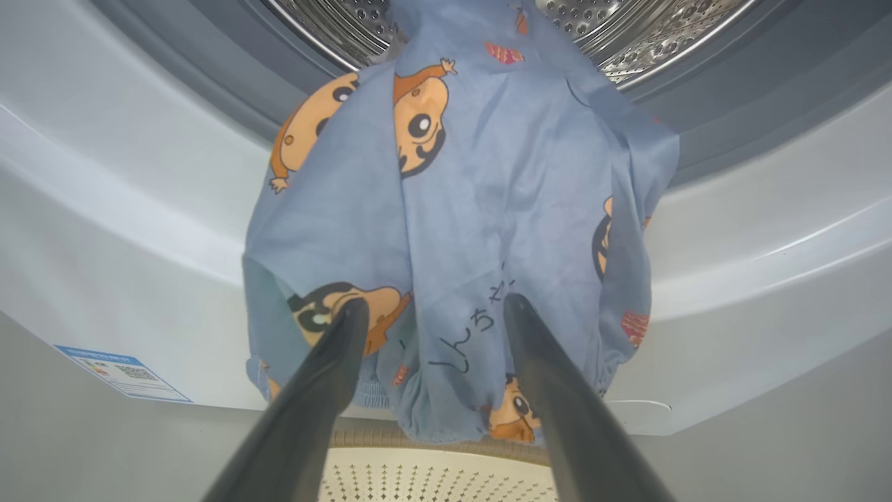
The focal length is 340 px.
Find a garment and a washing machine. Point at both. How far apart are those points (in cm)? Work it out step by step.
Garment: at (465, 182), depth ≈ 11.0 cm
Washing machine: at (153, 88), depth ≈ 11.6 cm
Offset across the image ≈ 11.6 cm
Depth offset = 11.6 - 11.0 = 0.6 cm
Straight-line distance = √(offset across the image² + depth offset²) = √(11.6² + 0.6²) = 11.6 cm
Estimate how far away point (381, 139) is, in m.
0.108
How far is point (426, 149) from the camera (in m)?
0.109
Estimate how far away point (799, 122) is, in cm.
12.0
